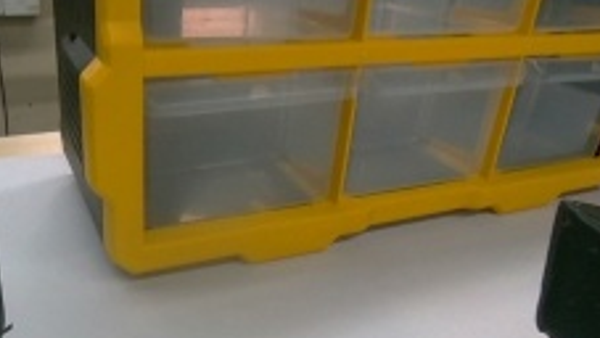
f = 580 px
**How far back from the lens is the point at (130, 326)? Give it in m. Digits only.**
0.255

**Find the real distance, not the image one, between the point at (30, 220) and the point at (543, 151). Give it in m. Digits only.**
0.349

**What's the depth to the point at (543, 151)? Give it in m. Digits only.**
0.433

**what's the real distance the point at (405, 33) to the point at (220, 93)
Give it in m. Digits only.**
0.114

